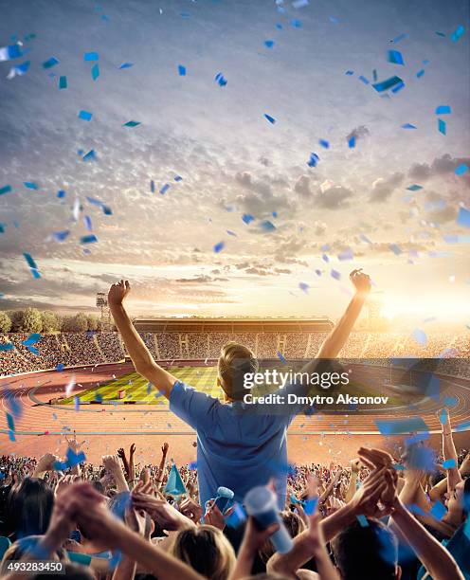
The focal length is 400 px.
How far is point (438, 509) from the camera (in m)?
3.150
